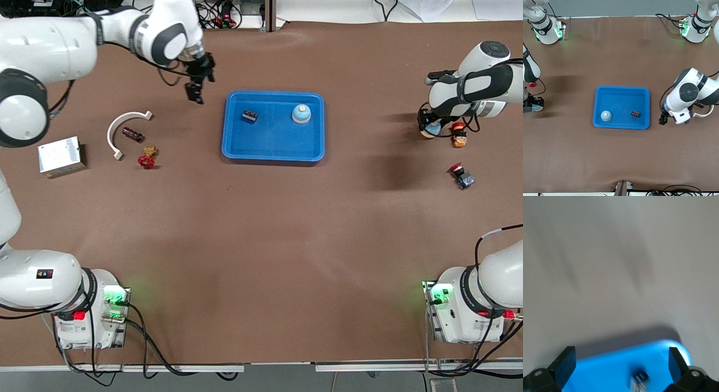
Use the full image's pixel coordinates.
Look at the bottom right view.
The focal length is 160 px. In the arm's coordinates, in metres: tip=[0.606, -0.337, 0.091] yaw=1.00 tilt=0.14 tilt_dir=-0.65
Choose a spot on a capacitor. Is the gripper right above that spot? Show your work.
Capacitor: pixel (640, 379)
Spot straight below the gripper: (626, 320)
Gap right in the image ≈ 0.022 m
Gap up in the image ≈ -0.100 m
Image right, in the arm's axes = (cos(yaw), sin(yaw)) = (cos(1.00), sin(1.00)) = (0.540, 0.841)
Image up, in the arm's axes = (-sin(yaw), cos(yaw)) = (-0.841, 0.540)
Move = gap right × image right + gap up × image up = 0.022 × (0.540, 0.841) + (-0.100) × (-0.841, 0.540) = (0.096, -0.035) m
Goal = tip + move = (0.606, -0.337) + (0.096, -0.035) = (0.702, -0.372) m
Distance to move = √(0.096² + (-0.035)²) = 0.102 m
Lined up (within 0.02 m)? 0.102 ≥ 0.02, so no
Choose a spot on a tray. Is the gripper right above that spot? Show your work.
Tray: pixel (602, 373)
Spot straight below the gripper: (626, 320)
Gap right in the image ≈ -0.047 m
Gap up in the image ≈ -0.101 m
Image right, in the arm's axes = (cos(yaw), sin(yaw)) = (cos(1.00), sin(1.00)) = (0.540, 0.841)
Image up, in the arm's axes = (-sin(yaw), cos(yaw)) = (-0.841, 0.540)
Move = gap right × image right + gap up × image up = -0.047 × (0.540, 0.841) + (-0.101) × (-0.841, 0.540) = (0.060, -0.094) m
Goal = tip + move = (0.606, -0.337) + (0.060, -0.094) = (0.666, -0.431) m
Distance to move = √(0.060² + (-0.094)²) = 0.112 m
Lined up (within 0.02 m)? 0.112 ≥ 0.02, so no
